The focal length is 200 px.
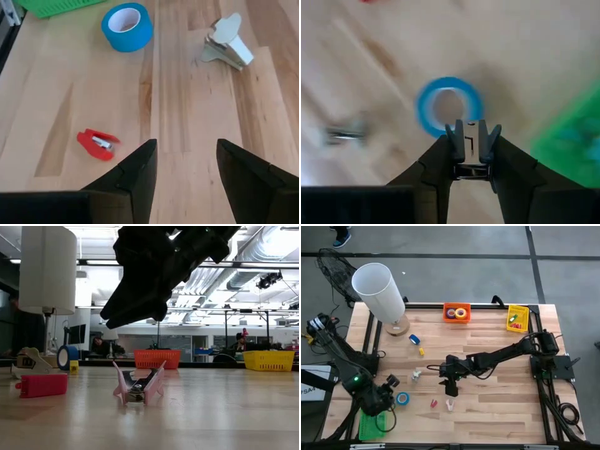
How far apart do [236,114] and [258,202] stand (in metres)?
0.138

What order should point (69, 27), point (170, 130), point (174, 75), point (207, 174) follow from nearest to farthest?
1. point (207, 174)
2. point (170, 130)
3. point (174, 75)
4. point (69, 27)

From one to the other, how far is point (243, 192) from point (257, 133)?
0.122 metres

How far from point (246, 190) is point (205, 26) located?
22.5 centimetres

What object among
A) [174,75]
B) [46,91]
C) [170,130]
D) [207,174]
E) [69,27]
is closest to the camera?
[207,174]

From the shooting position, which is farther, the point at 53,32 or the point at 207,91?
the point at 53,32

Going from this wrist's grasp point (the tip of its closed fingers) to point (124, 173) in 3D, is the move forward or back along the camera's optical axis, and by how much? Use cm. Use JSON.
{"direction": "back", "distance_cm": 3.8}

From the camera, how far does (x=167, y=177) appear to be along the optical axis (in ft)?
0.602

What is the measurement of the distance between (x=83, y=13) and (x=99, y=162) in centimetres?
23.9

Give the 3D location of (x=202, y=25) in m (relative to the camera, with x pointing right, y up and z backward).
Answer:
(0.067, 0.108, -0.248)

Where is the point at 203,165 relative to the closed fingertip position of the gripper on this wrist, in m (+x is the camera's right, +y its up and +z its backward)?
(0.026, -0.030, -0.071)

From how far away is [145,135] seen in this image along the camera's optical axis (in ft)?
0.682

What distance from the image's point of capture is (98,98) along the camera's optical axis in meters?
0.245

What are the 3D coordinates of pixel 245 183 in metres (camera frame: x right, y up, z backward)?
(0.035, -0.027, -0.071)

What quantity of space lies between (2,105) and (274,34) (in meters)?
0.350

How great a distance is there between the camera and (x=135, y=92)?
23.4cm

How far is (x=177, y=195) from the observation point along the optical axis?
0.174 metres

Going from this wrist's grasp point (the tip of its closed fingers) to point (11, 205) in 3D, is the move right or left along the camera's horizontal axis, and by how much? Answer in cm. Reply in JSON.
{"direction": "left", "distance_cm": 4.7}

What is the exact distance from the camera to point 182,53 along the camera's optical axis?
0.781 feet

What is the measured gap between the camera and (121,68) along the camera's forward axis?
0.255 meters

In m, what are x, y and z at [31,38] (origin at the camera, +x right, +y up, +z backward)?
(-0.182, 0.115, -0.333)

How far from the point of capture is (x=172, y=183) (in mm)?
180

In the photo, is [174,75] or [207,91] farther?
[174,75]

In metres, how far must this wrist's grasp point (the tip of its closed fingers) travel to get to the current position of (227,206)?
0.089

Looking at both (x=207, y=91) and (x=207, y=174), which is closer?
(x=207, y=174)

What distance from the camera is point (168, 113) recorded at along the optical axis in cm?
21.1

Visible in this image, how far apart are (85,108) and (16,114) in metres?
0.096
